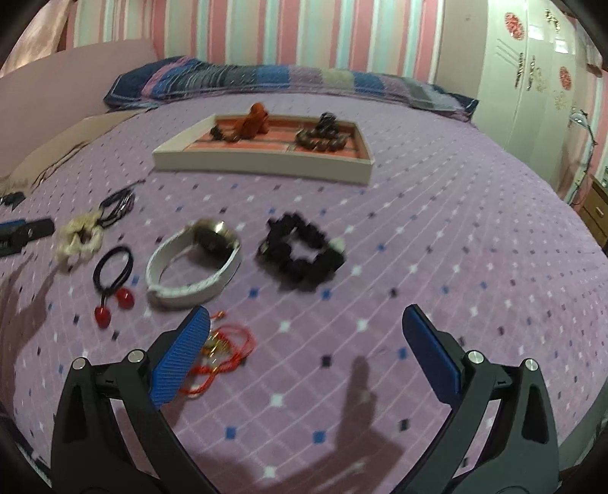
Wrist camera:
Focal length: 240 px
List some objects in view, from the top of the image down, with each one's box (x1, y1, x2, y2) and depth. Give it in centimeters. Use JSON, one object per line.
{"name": "blue plaid blanket", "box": [104, 57, 478, 120], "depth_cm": 90.9}
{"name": "orange figurine", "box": [225, 103, 269, 142], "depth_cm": 40.0}
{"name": "white shallow box", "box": [153, 115, 374, 185], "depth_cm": 29.5}
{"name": "brown beaded bracelet", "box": [296, 129, 348, 152], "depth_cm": 37.7}
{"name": "black scrunchie", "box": [258, 212, 345, 287], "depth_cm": 17.4}
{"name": "red string bracelet", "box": [180, 311, 255, 396], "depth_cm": 13.9}

